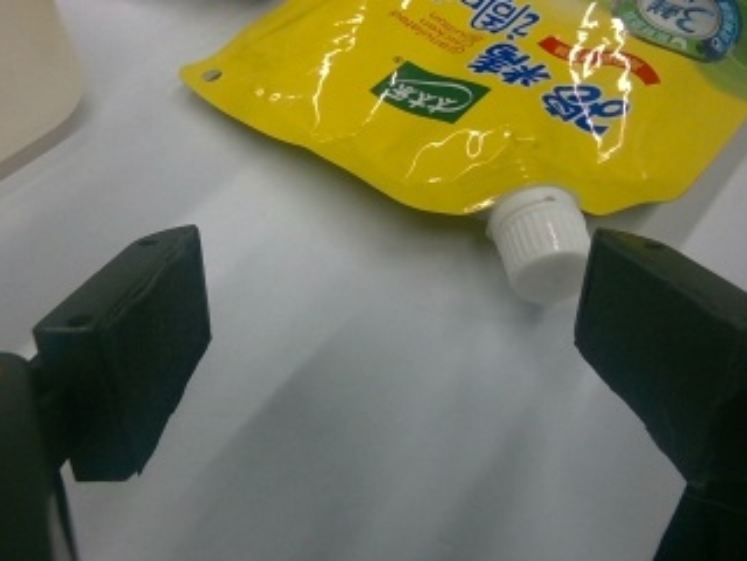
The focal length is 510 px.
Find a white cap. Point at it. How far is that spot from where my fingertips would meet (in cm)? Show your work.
Where the fingertips would meet: at (384, 258), depth ~ 10.8 cm
White cap: at (538, 232), depth ~ 11.2 cm
Forward = object depth - fingertip depth = 11.2 - 10.8 = 0.4 cm
Right of the fingertips ~ 3.4 cm
Down from the fingertips ~ -0.6 cm
Distance = sqrt(forward**2 + right**2 + down**2) = sqrt(0.4**2 + 3.4**2 + (-0.6)**2) = 3.5 cm
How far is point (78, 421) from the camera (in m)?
0.071
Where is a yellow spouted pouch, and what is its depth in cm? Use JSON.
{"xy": [528, 111], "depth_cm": 14.5}
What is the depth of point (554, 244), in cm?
10.9
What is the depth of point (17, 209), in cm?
14.9
